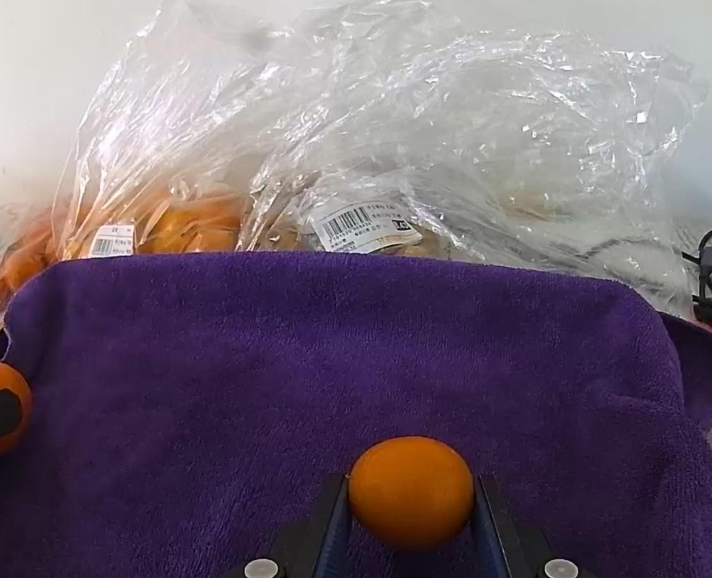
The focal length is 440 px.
**Question:** Please determine whether the spot at <443, 407> is closer to the camera than the spot at <374, 5>. Write 1 for yes and 0 for no.
**Answer:** 1

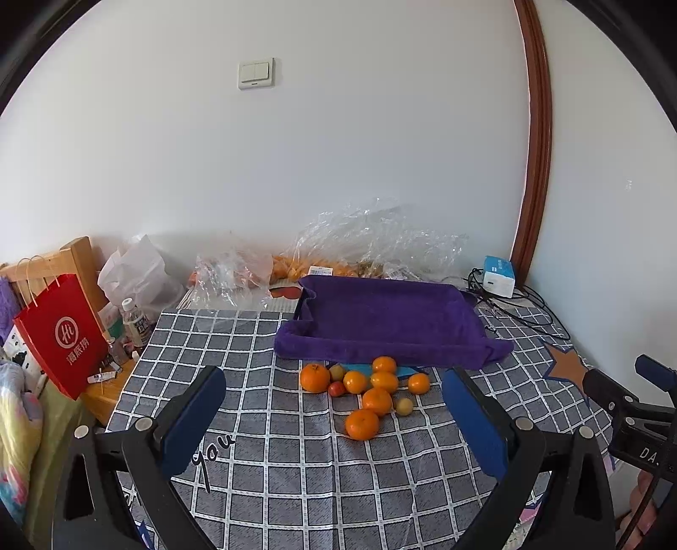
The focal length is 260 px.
**Question:** Please determine whether the spot at <325, 140> is closer to the camera than the spot at <389, 514>. Write 1 for yes and 0 for no.
**Answer:** 0

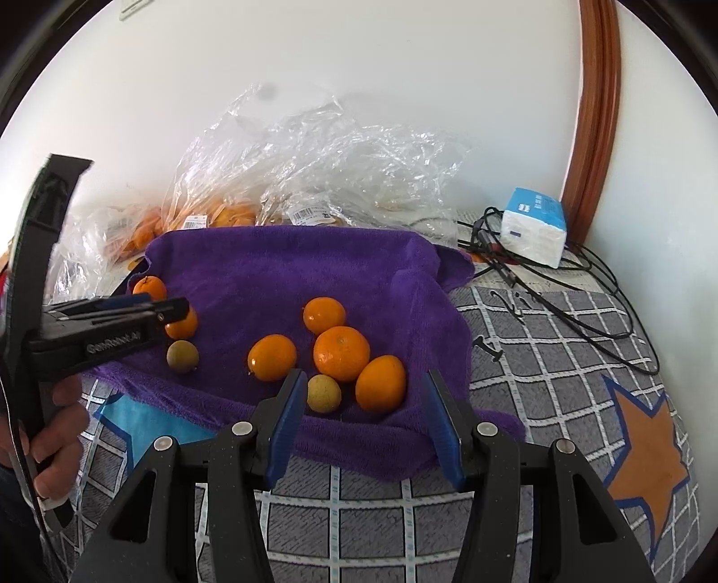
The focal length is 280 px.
**Question:** Please determine whether the spot at <321, 335> is closer to the camera than the spot at <452, 535>. Write 1 for yes and 0 for no.
**Answer:** 0

